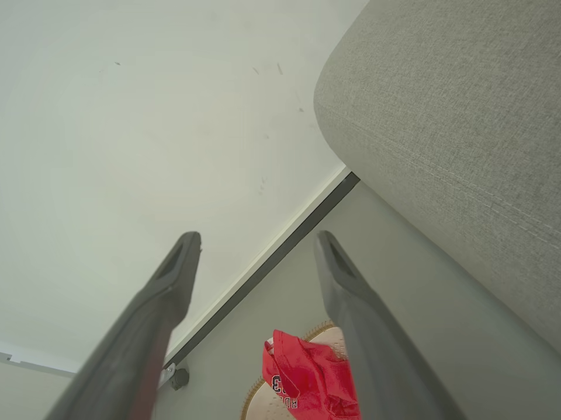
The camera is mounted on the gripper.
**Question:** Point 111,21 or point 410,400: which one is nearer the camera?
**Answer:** point 410,400

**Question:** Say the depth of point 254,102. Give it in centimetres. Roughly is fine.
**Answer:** 60 cm

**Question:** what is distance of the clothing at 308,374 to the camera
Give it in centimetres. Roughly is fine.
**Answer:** 46 cm

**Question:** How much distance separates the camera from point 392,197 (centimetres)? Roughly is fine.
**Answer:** 34 cm

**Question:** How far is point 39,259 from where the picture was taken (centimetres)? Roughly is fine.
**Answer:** 67 cm

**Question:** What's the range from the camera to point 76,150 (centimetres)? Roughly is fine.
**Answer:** 57 cm

